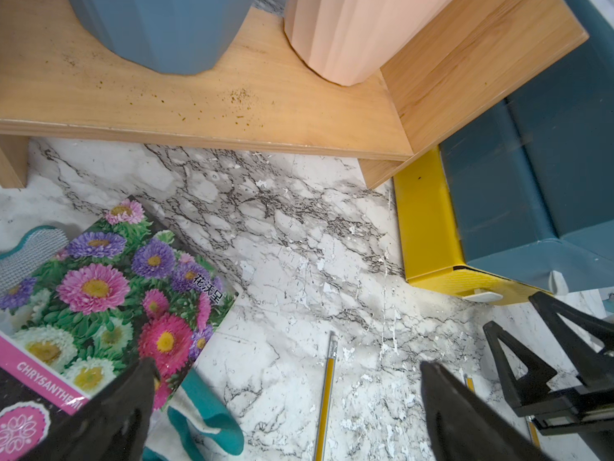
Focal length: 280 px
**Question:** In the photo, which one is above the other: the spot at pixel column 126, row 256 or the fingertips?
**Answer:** In the photo, the spot at pixel column 126, row 256 is above the fingertips.

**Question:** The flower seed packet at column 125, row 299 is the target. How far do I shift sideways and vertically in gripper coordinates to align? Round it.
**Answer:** Move 11 centimeters to the left and 4 centimeters down.

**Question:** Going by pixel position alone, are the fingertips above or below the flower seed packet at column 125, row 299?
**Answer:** The fingertips appear below the flower seed packet at column 125, row 299 in the image.

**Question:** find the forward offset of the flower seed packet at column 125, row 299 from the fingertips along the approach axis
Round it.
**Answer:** 8 centimeters.

